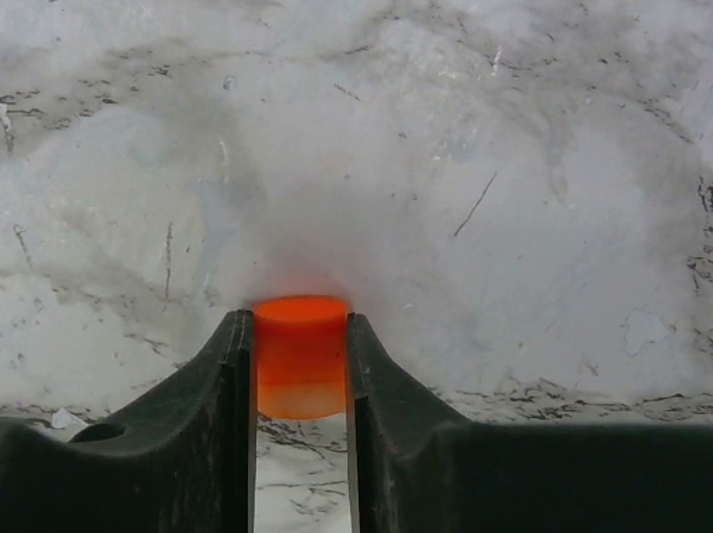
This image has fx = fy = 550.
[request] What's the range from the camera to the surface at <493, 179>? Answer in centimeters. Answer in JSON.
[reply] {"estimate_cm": 14.8}
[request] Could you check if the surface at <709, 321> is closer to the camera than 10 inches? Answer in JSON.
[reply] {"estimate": true}
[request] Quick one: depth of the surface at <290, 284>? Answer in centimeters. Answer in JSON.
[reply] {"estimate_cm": 15.3}
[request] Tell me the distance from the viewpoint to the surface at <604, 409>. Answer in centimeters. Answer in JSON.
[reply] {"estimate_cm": 18.1}
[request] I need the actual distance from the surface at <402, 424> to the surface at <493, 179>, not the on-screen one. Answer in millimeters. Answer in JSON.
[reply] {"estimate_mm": 91}
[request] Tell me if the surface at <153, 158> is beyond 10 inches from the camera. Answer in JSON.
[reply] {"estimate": false}
